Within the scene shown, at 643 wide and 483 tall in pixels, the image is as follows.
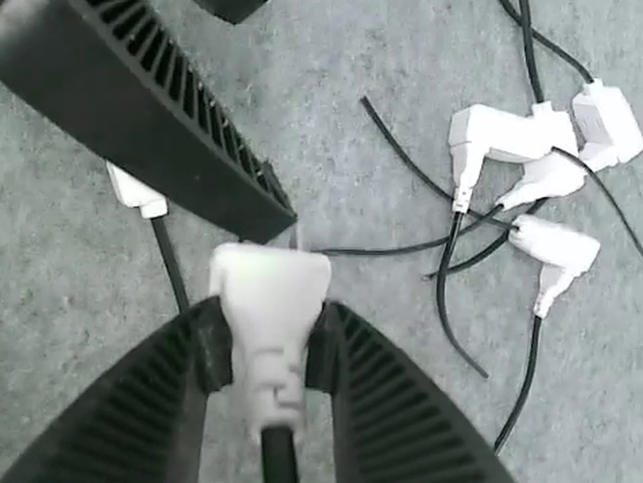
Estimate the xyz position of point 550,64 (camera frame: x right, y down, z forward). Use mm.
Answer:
(146, -113, 386)

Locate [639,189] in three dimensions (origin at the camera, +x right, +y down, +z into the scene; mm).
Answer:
(232, -38, 447)

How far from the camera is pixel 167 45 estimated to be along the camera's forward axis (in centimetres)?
12.8

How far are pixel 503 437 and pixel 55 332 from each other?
29.1 cm

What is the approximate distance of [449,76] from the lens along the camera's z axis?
348mm

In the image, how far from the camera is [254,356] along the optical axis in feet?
0.40

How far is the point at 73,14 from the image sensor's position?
0.10 metres

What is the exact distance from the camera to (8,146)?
9.74 inches

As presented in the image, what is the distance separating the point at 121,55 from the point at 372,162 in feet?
0.77

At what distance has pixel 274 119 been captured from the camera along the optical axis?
11.84 inches

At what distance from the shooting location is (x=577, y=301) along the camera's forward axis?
16.97 inches

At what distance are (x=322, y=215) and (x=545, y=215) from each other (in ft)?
0.55

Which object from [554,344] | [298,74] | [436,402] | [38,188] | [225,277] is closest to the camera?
[436,402]

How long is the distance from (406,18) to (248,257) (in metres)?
0.24

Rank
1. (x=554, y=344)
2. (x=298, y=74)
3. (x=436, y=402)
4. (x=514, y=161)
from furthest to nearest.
1. (x=554, y=344)
2. (x=514, y=161)
3. (x=298, y=74)
4. (x=436, y=402)

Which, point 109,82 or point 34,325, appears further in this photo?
point 34,325

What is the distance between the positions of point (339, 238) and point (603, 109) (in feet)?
0.63

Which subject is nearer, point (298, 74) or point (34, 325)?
point (34, 325)

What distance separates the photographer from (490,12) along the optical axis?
355 millimetres

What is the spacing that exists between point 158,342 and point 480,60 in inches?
11.93

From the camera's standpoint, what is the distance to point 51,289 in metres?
0.26

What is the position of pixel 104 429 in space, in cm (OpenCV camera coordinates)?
(-3.2, 2.7, 9.0)
